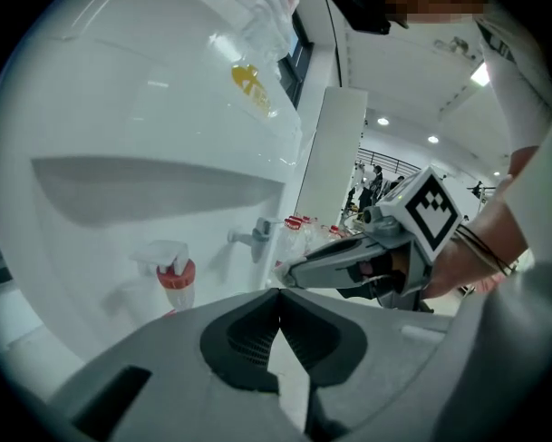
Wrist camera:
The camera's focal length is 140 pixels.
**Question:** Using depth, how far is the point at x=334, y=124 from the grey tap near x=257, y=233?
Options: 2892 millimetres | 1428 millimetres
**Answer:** 1428 millimetres

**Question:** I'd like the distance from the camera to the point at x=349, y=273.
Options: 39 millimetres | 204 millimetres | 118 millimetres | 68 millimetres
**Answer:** 118 millimetres

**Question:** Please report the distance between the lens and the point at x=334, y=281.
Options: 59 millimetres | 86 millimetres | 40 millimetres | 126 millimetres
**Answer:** 126 millimetres

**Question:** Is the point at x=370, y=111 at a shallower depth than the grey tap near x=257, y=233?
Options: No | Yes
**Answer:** No

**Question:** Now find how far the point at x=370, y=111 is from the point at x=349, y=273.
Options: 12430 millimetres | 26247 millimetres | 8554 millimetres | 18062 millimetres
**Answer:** 8554 millimetres

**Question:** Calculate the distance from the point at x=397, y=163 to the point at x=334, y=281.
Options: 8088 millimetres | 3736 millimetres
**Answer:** 8088 millimetres

